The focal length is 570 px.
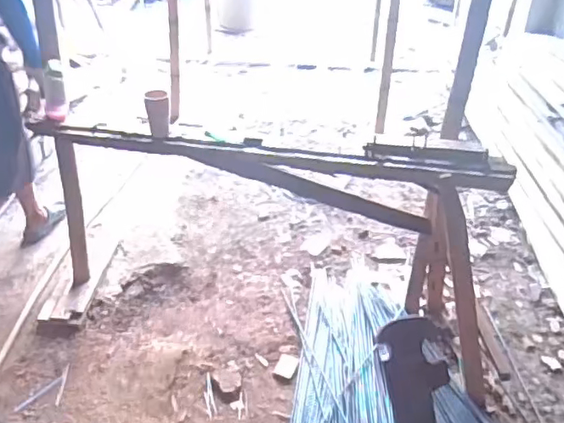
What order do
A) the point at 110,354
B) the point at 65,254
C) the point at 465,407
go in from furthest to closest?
1. the point at 65,254
2. the point at 110,354
3. the point at 465,407

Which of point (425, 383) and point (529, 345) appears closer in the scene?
point (425, 383)

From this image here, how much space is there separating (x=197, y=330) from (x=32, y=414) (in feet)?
2.192

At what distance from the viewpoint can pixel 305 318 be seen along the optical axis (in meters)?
2.447

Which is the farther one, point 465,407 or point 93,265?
point 93,265

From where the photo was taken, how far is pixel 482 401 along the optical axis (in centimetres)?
205.3

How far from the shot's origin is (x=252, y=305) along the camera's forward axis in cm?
244.9

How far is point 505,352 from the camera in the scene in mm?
2304

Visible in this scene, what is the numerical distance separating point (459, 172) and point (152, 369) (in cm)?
130.1

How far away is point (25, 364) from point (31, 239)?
0.768 m

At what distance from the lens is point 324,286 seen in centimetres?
262.2

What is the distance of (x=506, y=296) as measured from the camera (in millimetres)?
2619

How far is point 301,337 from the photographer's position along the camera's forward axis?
2.341 metres

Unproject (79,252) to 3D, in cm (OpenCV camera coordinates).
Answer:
(-84.4, 17.2, 237.4)

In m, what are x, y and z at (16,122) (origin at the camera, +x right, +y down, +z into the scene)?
(-1.031, -0.345, 2.215)

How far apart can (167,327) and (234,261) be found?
1.901 ft

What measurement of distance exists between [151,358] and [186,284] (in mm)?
496

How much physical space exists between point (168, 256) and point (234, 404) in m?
0.910

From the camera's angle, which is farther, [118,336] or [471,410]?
[118,336]

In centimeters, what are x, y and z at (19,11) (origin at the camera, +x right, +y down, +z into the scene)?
(-95.4, -72.6, 206.9)

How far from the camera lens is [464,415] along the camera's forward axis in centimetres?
192.3

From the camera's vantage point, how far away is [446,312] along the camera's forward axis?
7.935 ft

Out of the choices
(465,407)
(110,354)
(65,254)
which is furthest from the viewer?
(65,254)
